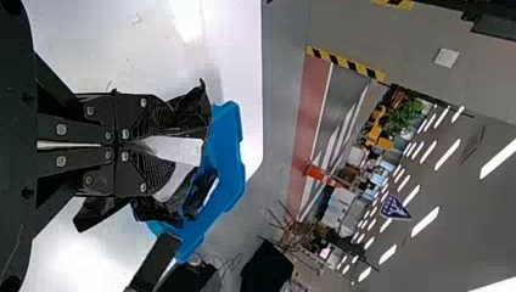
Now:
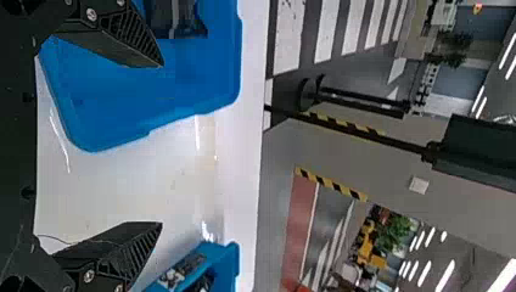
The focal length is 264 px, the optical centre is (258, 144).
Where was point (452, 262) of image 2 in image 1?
[458, 140]
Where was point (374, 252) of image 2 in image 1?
[382, 135]
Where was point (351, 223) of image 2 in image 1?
[362, 108]
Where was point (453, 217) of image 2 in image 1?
[477, 91]
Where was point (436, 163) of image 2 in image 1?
[479, 21]
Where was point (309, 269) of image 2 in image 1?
[320, 151]
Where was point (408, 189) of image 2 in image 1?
[433, 62]
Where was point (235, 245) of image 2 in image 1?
[234, 104]
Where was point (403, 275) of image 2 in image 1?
[407, 154]
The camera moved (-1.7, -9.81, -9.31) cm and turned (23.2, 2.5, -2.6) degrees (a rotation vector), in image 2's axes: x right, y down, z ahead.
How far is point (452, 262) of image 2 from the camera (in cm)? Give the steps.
Match in image 1: (458, 140)
Lens distortion: small
Without the rotation = (458, 140) rotated by (-23.2, -2.5, 2.6) degrees = (454, 260)
Disparity in x = 454 - 452 = 2 px, too small to triangulate
Depth ≈ 582.3 cm
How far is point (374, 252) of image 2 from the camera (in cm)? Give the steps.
Match in image 1: (382, 135)
Lens distortion: small
Without the rotation = (382, 135) rotated by (-23.2, -2.5, 2.6) degrees = (375, 252)
Disparity in x = 375 - 374 = 1 px, too small to triangulate
Depth ≈ 941.0 cm
